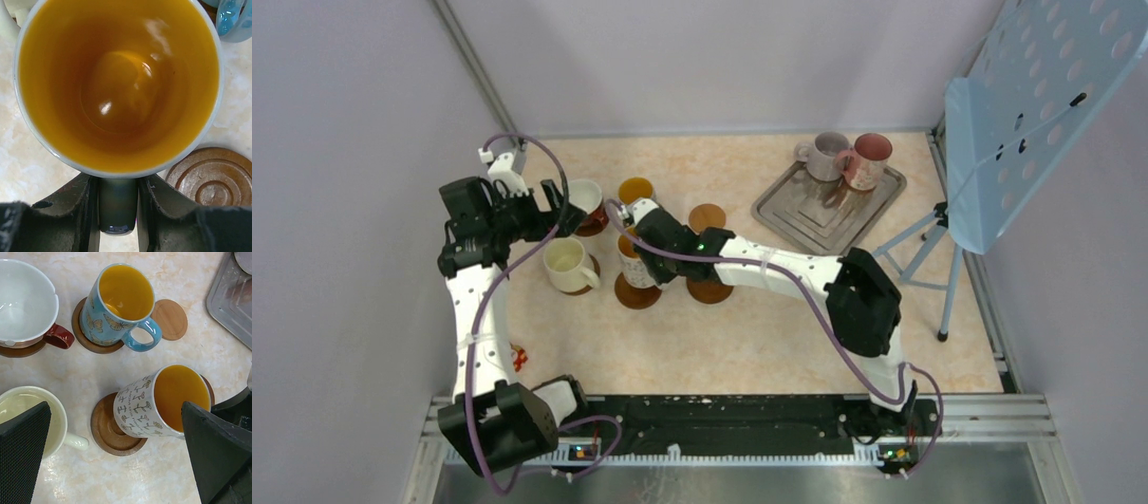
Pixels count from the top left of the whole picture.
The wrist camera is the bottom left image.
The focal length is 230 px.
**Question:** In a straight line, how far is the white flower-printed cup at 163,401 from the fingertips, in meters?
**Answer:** 0.220 meters

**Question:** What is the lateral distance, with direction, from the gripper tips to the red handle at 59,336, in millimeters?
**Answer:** 76 millimeters left

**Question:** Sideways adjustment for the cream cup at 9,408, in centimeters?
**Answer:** 15.7 centimeters left

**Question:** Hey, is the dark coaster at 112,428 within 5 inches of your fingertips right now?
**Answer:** no

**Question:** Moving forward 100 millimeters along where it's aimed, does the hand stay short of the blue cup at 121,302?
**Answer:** yes

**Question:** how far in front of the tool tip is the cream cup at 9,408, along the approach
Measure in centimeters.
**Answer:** 9.9 centimeters

